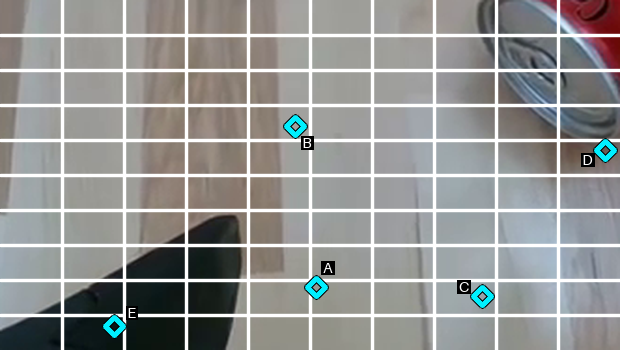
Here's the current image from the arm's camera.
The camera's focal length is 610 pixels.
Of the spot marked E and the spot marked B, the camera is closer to the spot marked E.
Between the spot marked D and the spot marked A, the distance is 10.3cm.
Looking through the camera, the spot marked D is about 18.5cm away.
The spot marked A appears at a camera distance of 19.1cm.
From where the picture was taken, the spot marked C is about 18.2cm away.
